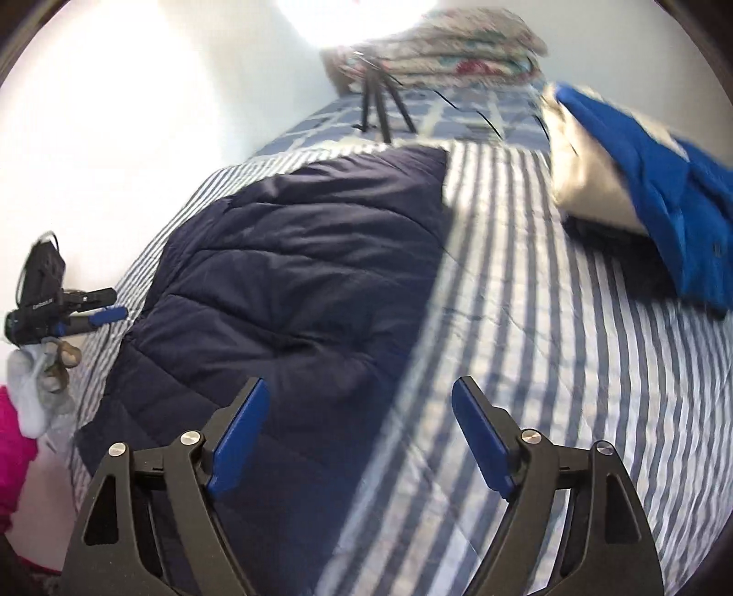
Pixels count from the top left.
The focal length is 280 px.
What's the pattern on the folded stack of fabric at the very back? It has a multicoloured floral-looking print.
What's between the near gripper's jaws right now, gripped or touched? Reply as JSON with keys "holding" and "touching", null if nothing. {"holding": null, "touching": null}
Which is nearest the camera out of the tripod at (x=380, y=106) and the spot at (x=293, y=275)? The spot at (x=293, y=275).
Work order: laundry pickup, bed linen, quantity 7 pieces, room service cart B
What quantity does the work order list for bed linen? 7 pieces
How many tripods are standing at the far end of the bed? just one
